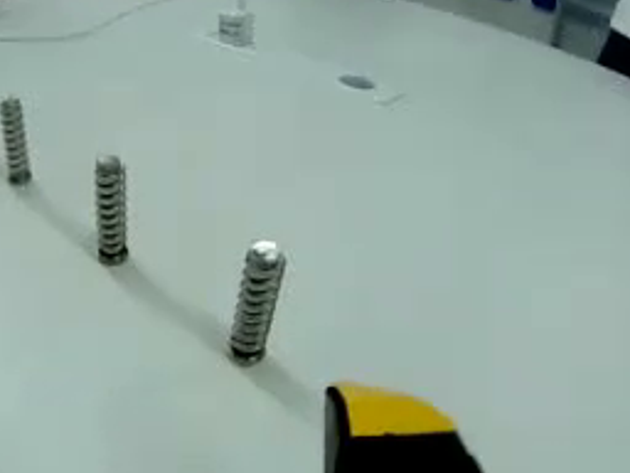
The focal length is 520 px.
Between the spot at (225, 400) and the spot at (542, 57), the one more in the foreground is the spot at (225, 400).
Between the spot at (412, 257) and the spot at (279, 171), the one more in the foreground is the spot at (412, 257).
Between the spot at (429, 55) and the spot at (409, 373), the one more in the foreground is the spot at (409, 373).
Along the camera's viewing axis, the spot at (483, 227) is 13.5 in out.
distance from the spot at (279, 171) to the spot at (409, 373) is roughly 7.1 in
